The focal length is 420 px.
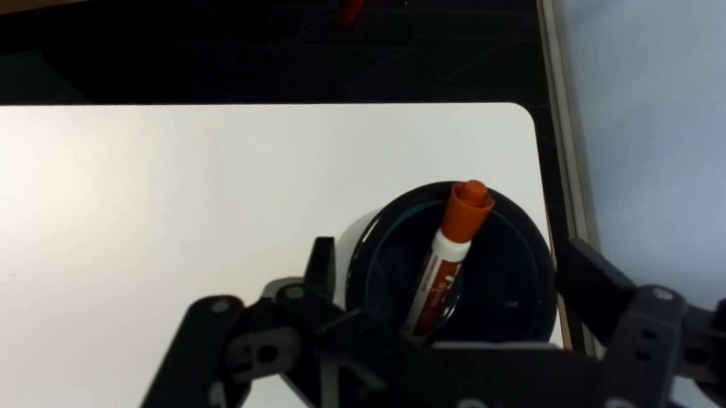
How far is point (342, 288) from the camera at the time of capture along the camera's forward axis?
0.265 meters

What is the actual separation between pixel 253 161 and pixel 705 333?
0.229 m

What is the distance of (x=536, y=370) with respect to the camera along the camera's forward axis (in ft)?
0.291

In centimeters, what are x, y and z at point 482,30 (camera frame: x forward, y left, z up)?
(118.2, -33.4, 49.9)

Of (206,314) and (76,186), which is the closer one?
(206,314)

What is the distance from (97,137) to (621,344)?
27.1 cm

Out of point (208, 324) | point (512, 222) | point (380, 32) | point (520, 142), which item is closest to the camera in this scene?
point (208, 324)

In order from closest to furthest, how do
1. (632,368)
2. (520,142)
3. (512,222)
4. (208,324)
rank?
(632,368) → (208,324) → (512,222) → (520,142)

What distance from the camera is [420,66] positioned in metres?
1.126

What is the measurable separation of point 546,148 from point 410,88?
1.405 feet

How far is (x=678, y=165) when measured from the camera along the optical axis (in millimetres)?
879

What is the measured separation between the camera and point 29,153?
235 mm

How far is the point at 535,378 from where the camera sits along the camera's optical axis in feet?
0.284

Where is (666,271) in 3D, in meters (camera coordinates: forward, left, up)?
(0.920, -0.665, -0.144)

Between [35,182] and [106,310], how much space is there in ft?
0.270

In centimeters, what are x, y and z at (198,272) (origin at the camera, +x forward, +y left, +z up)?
(24.8, 9.9, -4.0)

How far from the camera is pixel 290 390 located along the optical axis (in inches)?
9.96

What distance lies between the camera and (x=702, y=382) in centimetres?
11.4

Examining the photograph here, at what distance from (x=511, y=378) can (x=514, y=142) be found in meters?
0.246

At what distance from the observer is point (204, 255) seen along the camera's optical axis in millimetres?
249

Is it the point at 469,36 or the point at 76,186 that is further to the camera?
the point at 469,36

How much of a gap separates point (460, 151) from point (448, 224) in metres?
0.125

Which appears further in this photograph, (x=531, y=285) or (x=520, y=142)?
(x=520, y=142)
